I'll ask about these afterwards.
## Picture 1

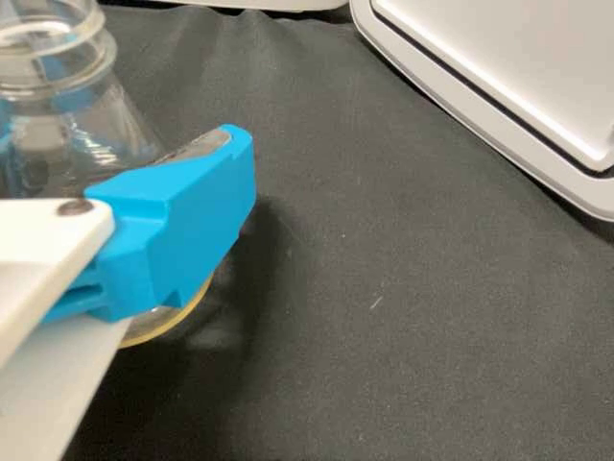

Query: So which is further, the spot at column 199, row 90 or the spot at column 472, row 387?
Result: The spot at column 199, row 90, by depth.
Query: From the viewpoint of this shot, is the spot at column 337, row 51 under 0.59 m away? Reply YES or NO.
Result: YES
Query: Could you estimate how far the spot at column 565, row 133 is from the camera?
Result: Somewhere near 0.232 m.
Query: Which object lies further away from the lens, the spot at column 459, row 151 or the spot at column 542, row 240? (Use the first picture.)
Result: The spot at column 459, row 151, by depth.
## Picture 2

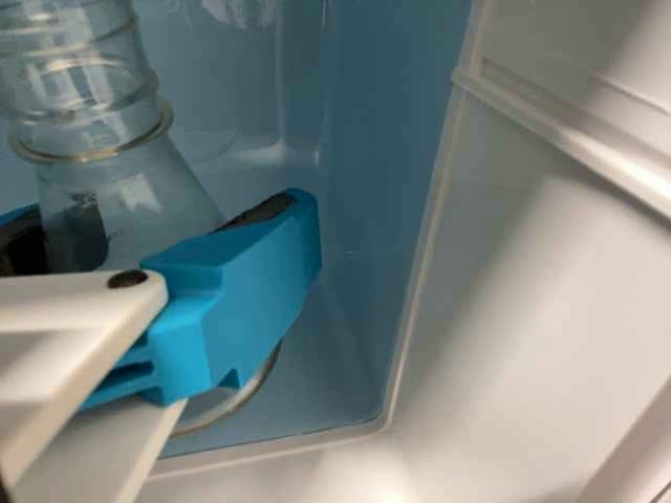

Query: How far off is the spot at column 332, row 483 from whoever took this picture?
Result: Close to 0.184 m.
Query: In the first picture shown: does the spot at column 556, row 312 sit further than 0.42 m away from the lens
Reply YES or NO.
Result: NO
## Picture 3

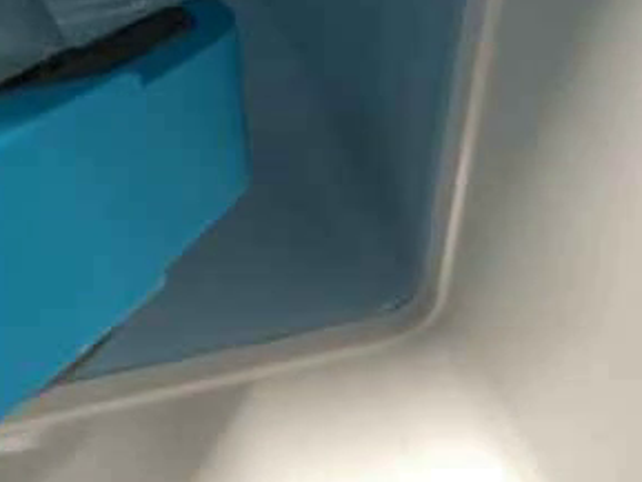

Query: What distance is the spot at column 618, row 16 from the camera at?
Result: Somewhere near 0.116 m.
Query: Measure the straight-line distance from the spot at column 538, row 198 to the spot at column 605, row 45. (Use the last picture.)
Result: They're about 0.025 m apart.
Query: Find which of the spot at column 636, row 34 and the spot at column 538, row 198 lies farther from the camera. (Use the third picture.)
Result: The spot at column 538, row 198, it's more distant.
